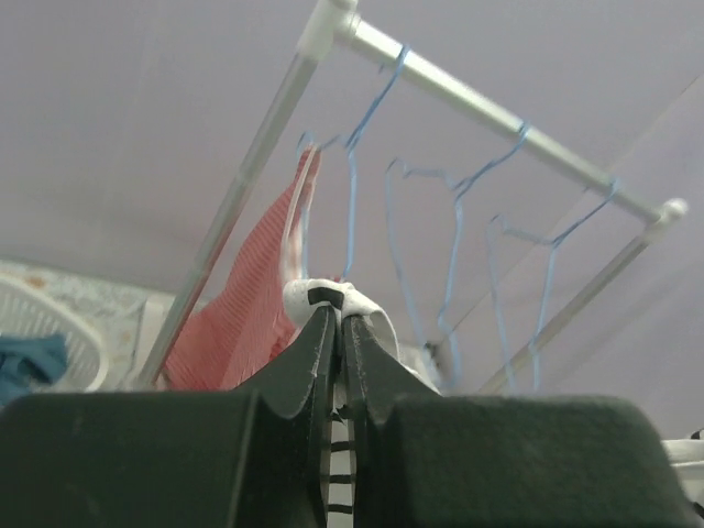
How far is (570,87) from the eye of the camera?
0.732 meters

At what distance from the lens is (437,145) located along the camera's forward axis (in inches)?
29.88

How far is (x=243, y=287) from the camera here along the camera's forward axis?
64.0 cm

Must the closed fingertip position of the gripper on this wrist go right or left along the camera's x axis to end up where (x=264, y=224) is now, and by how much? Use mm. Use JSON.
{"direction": "left", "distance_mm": 111}

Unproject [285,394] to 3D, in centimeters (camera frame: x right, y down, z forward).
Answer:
(-1.0, 2.2, 7.6)

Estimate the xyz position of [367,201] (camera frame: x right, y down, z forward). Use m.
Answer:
(0.046, -0.122, 0.801)

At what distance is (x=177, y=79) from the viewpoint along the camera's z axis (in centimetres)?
59.3

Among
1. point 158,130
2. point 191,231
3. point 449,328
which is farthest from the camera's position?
point 449,328

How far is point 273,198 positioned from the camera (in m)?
0.750

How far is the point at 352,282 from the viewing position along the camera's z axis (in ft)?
3.024

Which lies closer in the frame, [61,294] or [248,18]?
[248,18]

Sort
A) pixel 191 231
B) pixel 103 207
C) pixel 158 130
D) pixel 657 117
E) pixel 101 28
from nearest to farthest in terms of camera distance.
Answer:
pixel 101 28
pixel 158 130
pixel 103 207
pixel 191 231
pixel 657 117

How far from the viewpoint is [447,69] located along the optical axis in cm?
66.8

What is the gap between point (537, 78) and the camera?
0.709 m

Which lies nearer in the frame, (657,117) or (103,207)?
(103,207)

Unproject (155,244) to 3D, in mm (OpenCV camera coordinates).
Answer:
(-327, -40, 748)

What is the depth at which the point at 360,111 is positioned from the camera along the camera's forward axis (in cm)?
68.7

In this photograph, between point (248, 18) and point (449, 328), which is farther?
point (449, 328)

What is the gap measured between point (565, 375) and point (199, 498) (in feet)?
3.029

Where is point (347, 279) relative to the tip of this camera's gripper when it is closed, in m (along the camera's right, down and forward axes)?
(0.009, 0.007, 0.765)

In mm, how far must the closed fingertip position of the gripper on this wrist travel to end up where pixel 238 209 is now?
319

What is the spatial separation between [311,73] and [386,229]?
503mm

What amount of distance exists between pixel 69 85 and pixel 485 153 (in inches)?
26.14

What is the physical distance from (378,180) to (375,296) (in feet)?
0.950

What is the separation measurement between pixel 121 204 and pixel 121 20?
0.268 meters

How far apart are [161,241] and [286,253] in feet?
1.102

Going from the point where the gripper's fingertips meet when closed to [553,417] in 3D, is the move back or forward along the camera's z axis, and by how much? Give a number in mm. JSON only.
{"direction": "back", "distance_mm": 117}
